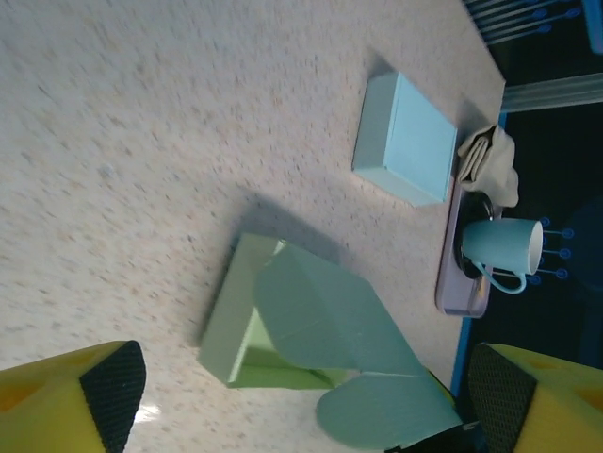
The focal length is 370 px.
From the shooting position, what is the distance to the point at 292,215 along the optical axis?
0.342 meters

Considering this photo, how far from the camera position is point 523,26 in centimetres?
58.7

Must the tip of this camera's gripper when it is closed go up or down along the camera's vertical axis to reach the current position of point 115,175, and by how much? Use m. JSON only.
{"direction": "up", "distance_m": 0.066}

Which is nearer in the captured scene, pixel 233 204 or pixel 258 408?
pixel 233 204

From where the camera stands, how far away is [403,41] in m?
0.449

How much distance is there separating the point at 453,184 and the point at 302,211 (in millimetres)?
343

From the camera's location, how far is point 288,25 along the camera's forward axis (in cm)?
31.8

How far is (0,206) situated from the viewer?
0.626ft

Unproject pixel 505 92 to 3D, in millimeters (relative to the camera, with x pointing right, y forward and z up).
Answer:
(424, 754, 278)

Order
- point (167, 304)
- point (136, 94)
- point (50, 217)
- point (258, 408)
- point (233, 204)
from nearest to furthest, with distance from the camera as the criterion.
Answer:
point (50, 217) → point (136, 94) → point (167, 304) → point (233, 204) → point (258, 408)

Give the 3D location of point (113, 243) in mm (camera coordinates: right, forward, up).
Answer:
(-120, 232, -11)

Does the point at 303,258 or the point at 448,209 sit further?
the point at 448,209

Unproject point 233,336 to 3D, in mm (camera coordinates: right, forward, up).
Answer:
(-47, 252, -76)

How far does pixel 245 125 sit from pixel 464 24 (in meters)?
0.470

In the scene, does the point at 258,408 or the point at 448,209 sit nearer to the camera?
the point at 258,408

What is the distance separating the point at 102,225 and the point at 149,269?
43mm

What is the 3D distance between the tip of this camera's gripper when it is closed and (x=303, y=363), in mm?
118

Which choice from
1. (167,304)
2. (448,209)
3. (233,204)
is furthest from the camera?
(448,209)

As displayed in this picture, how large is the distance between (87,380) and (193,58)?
0.795 ft

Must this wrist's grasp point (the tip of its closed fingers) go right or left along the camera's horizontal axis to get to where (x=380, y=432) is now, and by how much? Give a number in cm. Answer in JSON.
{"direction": "right", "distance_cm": 3.8}

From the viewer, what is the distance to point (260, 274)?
249 millimetres

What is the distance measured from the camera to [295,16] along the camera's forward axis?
32.2cm

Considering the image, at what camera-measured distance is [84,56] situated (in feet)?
0.693

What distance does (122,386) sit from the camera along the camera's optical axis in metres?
0.084

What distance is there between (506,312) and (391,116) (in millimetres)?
516

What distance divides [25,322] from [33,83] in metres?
0.131

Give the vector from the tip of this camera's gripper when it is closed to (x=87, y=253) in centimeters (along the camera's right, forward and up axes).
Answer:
(-13.2, 12.9, 1.8)
